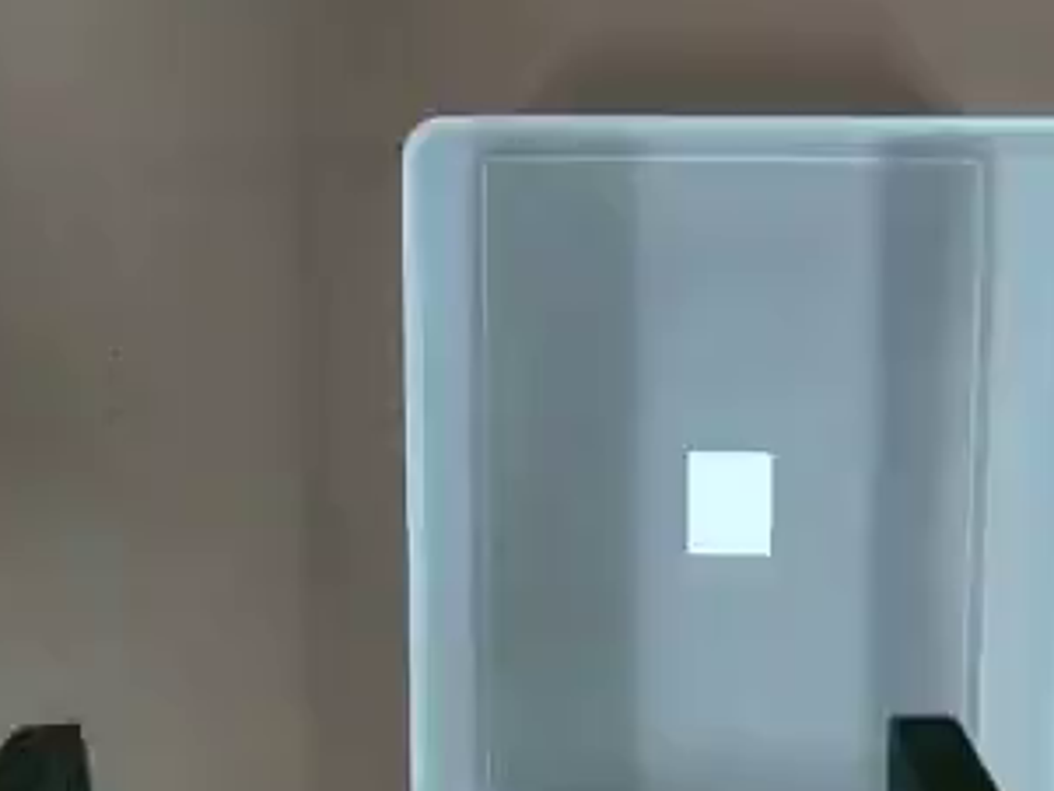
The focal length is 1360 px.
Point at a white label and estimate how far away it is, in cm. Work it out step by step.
Location: (730, 502)
Opposite edges: (730, 453), (730, 554)
Size in pixels = 554 − 453 = 101 px
True size ≈ 4.4 cm
Distance from the camera = focal length × true size / size in pixels = 1360 × 4.4 / 101 = 59.2 cm
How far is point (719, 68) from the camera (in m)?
0.566
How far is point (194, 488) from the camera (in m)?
0.596
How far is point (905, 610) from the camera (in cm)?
58.1
